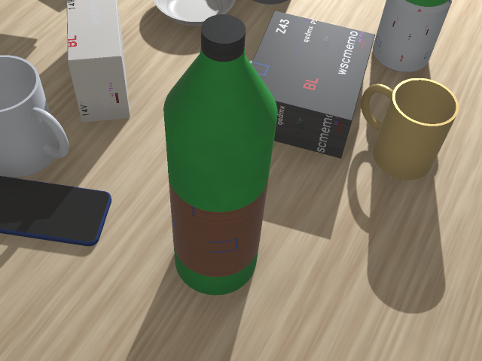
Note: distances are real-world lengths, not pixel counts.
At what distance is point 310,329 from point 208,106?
0.289 meters

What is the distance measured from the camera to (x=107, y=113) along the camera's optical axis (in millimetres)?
761

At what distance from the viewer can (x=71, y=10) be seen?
0.735 m

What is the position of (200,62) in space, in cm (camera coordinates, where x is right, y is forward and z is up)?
(-2.8, 42.9, 8.3)

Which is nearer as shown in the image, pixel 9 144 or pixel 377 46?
pixel 9 144

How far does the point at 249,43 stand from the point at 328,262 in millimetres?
358

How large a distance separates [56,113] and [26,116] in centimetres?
12.4

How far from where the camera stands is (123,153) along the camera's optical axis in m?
0.741

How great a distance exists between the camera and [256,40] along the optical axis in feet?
2.867

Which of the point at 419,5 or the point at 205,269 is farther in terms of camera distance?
the point at 419,5

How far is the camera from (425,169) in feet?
2.393

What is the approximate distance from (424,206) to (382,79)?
210 millimetres

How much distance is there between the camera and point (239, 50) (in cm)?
41.5

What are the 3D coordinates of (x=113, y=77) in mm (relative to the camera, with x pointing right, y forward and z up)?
(-148, 715, 120)

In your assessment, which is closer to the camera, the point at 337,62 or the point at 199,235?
the point at 199,235

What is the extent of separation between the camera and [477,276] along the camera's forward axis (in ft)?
2.179

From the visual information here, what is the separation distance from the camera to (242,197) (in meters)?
0.503
